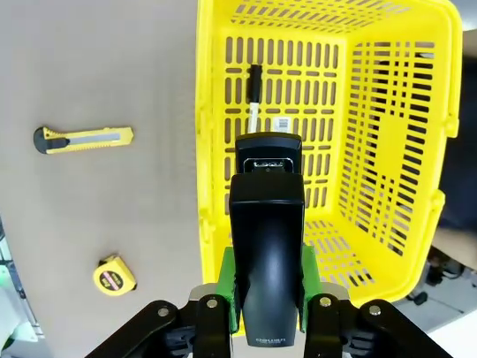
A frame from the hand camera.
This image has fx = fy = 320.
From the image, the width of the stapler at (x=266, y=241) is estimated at 25 millimeters.
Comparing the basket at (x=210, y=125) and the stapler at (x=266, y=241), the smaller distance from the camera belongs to the stapler.
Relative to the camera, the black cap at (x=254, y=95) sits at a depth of 407 millimeters.
